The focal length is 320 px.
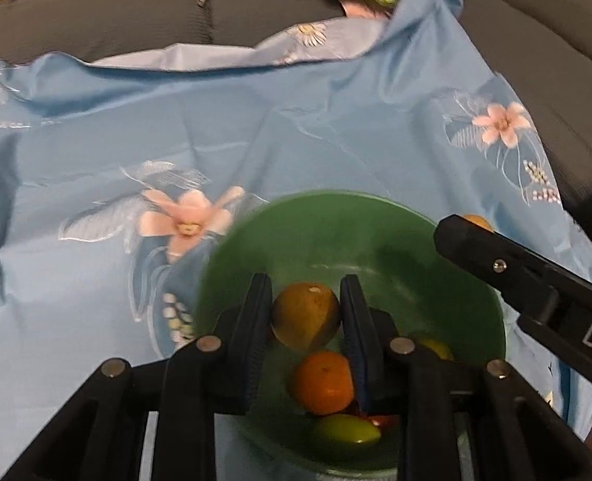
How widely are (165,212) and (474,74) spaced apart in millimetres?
617

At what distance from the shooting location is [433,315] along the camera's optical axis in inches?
9.90

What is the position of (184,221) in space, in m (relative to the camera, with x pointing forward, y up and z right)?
(0.284, 0.016, -0.103)

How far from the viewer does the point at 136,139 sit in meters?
0.363

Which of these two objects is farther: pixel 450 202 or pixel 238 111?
pixel 238 111

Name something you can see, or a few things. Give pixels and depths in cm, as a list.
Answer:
- brownish-orange round fruit [303, 315]: 10.7 cm
- light blue flowered cloth [73, 174]: 30.6 cm
- green fruit [345, 431]: 16.8 cm
- green bowl [413, 248]: 25.6 cm

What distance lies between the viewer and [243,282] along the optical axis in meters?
0.235

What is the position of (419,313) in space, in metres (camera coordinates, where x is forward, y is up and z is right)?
(0.260, -0.066, 0.106)

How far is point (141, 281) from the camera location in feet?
0.788

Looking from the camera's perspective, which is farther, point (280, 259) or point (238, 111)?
point (238, 111)

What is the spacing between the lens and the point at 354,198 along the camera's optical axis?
24.8cm

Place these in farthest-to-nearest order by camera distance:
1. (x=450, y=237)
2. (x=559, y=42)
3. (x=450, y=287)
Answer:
(x=559, y=42), (x=450, y=287), (x=450, y=237)

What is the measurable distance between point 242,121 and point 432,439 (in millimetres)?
429

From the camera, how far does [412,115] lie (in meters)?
0.515

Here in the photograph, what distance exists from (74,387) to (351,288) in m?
0.225

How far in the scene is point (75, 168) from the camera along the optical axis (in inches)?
12.36

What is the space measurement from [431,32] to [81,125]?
0.663m

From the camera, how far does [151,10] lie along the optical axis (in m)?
0.381
